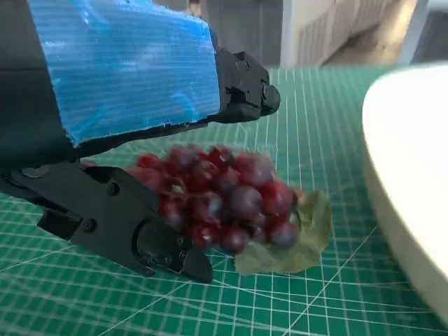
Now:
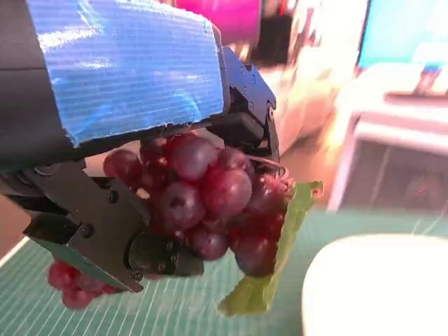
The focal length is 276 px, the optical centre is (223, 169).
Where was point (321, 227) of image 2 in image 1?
hidden
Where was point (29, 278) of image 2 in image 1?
hidden
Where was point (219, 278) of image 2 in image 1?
[262, 131]
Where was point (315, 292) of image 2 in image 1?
[377, 114]
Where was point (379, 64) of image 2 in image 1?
out of view
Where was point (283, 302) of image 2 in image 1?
[334, 148]
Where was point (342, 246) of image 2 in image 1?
[414, 75]
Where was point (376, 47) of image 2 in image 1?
out of view
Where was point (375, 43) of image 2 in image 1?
out of view
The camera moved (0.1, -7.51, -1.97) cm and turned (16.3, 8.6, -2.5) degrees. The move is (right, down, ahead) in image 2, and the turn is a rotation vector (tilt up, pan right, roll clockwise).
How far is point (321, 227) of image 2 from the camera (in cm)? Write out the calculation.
Same point in image 1: hidden, so can't triangulate
Depth: about 37.8 cm
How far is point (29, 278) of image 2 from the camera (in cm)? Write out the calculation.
Same point in image 1: hidden, so can't triangulate
Depth: about 27.8 cm
